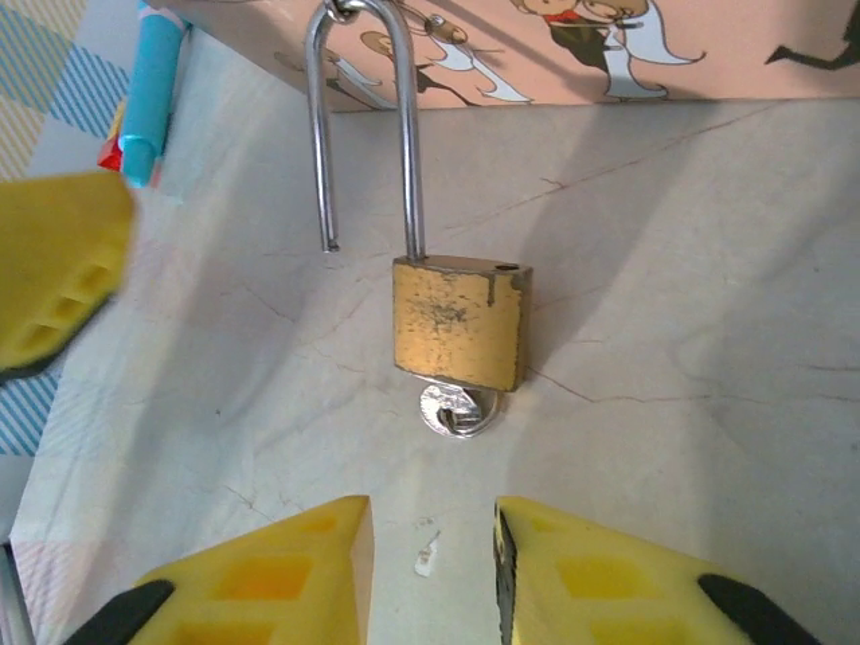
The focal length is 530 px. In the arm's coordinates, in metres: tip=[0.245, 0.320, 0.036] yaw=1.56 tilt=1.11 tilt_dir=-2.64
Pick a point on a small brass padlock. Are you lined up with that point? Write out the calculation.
Small brass padlock: pixel (461, 308)
Going straight down, the gripper lands at: (516, 529)
Offset right in the picture ≈ 0.007 m (measured in the arm's xy plane; from this camera angle, the point appears left of the landing spot)
Offset up in the picture ≈ 0.041 m
Picture right, in the arm's axes = (cos(yaw), sin(yaw)) = (cos(1.56), sin(1.56)) = (0.011, 1.000)
Picture up, in the arm's axes = (-sin(yaw), cos(yaw)) = (-1.000, 0.011)
Move = offset right × picture right + offset up × picture up = 0.007 × (0.011, 1.000) + 0.041 × (-1.000, 0.011) = (-0.041, 0.007) m
New position = tip + move = (0.245, 0.320) + (-0.041, 0.007) = (0.204, 0.327) m
Length of the move = √((-0.041)² + 0.007²) = 0.042 m
Lined up (within 0.02 m)? 0.042 ≥ 0.02, so no
